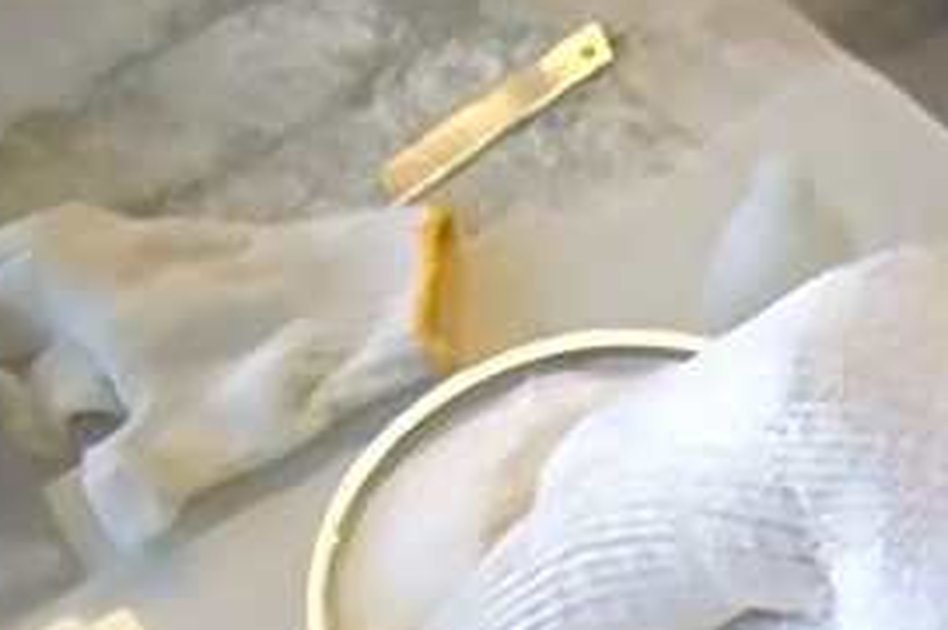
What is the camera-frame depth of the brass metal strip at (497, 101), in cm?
65.3
